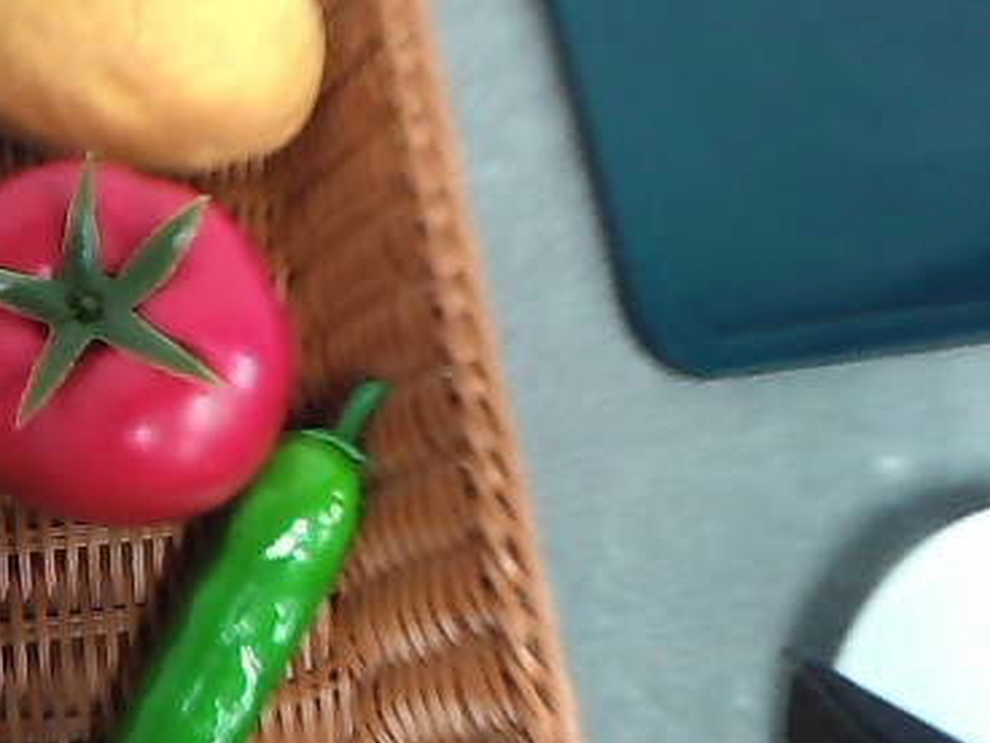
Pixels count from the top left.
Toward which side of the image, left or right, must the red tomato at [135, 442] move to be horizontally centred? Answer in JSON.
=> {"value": "right"}
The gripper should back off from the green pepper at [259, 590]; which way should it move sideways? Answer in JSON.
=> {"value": "right"}
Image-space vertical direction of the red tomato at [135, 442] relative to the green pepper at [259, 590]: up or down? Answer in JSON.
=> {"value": "up"}
